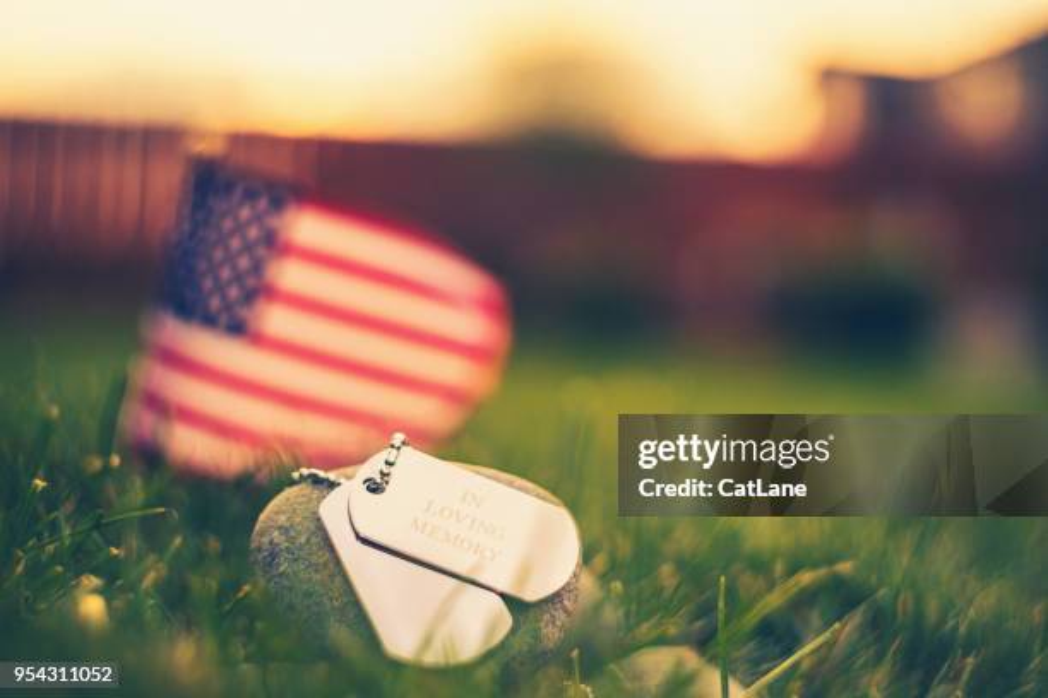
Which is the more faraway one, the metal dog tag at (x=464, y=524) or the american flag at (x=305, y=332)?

The american flag

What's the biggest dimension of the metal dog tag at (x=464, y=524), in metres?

About 0.053 m

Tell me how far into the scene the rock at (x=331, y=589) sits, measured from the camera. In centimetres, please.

About 36.3 cm

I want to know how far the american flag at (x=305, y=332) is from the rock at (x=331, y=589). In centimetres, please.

About 14.5 cm

